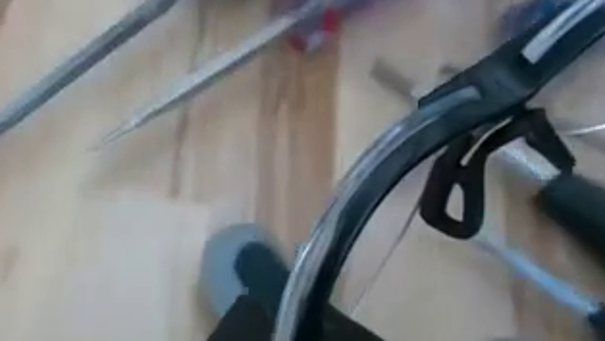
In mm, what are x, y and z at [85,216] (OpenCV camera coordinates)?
(-73, 15, 201)

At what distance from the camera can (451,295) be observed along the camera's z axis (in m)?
0.224

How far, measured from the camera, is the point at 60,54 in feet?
0.762

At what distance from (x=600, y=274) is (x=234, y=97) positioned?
153mm

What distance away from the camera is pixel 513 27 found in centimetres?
30.3

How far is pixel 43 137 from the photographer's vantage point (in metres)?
0.212

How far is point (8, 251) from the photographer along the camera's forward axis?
0.188m

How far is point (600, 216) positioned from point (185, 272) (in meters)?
0.150

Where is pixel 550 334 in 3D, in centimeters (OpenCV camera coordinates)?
(8.6, 5.8, 22.6)

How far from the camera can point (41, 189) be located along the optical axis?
0.202 metres

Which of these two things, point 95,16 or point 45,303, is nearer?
point 45,303

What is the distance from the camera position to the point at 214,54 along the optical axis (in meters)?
0.252

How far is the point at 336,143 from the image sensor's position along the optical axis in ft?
0.803

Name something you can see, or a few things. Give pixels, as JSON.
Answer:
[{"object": "small clip", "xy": [459, 83]}]

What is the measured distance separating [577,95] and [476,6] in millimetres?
60

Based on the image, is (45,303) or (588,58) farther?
(588,58)

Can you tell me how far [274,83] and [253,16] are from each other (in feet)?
0.118
